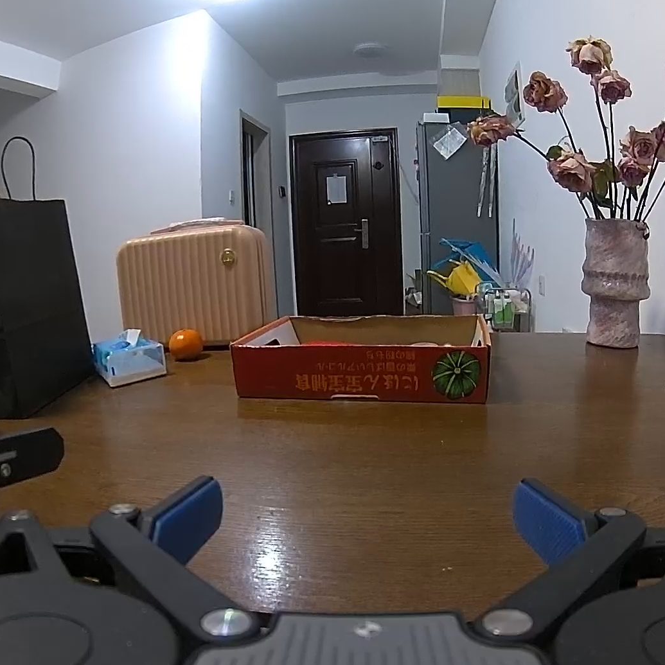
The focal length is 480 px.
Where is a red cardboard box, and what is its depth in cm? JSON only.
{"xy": [380, 356], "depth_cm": 56.8}
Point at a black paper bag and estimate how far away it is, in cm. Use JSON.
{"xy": [16, 313], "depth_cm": 54.9}
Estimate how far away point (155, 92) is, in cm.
271.0
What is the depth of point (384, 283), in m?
5.198
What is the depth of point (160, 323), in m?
0.893
